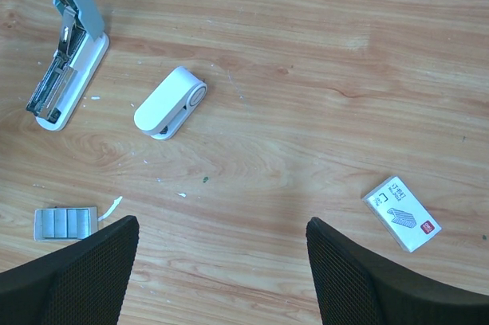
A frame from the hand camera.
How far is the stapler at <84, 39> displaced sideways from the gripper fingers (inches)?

4.9 in to the left.

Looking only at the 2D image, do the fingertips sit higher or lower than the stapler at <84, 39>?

Lower.

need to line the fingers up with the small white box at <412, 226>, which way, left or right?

Right.

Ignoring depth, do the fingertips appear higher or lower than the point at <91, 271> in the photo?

Higher.

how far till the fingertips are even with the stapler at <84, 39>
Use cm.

Approximately 20.1 cm.

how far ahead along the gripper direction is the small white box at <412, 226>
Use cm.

Approximately 6.3 cm.

